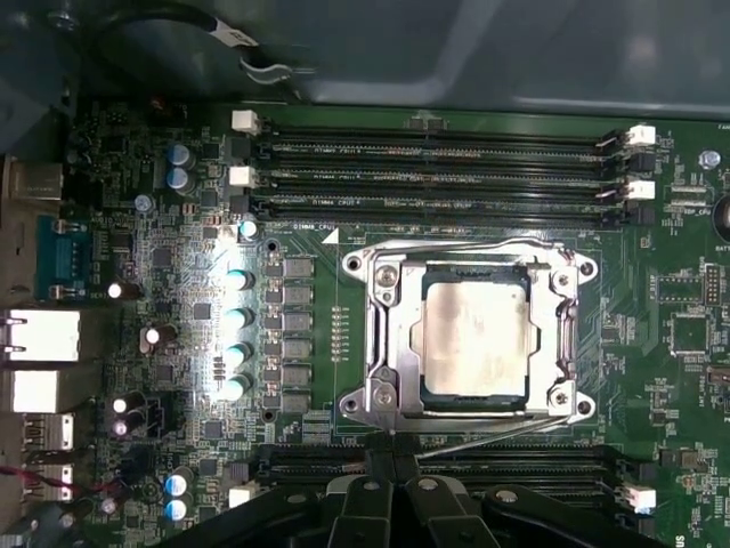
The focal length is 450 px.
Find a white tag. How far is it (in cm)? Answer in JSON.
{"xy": [232, 37], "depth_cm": 13.6}
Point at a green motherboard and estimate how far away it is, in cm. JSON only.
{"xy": [653, 360], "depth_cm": 18.6}
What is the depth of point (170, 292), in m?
0.178
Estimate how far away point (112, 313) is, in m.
0.170
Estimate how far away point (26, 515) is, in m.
0.159
